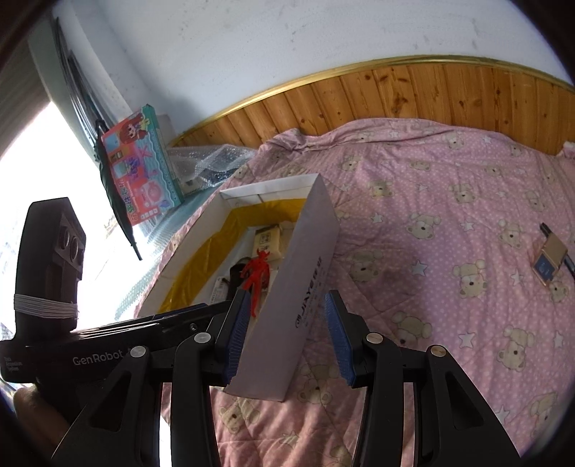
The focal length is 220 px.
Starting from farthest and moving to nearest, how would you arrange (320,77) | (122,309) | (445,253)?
(122,309), (320,77), (445,253)

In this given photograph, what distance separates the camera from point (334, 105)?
0.543 meters

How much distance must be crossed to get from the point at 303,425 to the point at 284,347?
0.109 metres

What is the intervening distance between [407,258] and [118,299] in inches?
34.15

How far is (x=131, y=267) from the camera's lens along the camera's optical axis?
2.374 ft

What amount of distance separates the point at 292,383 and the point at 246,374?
101 mm

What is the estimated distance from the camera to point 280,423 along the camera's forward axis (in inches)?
7.94

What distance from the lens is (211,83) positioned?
0.646m

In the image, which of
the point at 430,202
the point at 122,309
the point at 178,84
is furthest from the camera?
the point at 178,84

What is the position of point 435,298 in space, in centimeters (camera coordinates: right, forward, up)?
(19.7, 23.7, -8.4)

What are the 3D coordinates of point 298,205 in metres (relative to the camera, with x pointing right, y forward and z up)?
(0.019, 0.390, 0.049)

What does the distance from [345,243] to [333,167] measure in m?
0.235

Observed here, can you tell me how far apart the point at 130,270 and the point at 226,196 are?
0.601m

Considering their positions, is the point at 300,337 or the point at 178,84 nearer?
the point at 300,337

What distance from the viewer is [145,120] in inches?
28.09

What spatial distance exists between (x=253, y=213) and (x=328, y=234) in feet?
0.576

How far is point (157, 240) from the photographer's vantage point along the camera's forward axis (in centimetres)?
76.6

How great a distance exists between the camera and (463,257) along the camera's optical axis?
249 mm

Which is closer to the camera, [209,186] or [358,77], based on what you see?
[358,77]

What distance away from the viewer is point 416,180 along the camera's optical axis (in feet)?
1.301

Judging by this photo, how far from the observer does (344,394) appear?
20.4 centimetres

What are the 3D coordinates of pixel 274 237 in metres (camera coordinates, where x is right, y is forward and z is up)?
(-0.025, 0.420, -0.007)
